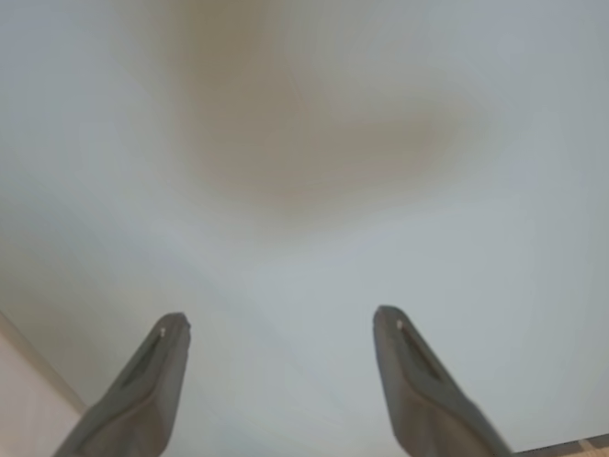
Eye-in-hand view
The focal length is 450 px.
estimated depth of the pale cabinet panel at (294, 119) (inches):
8
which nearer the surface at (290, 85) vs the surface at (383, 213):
surface at (290, 85)
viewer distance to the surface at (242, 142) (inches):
8
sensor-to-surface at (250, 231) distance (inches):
9
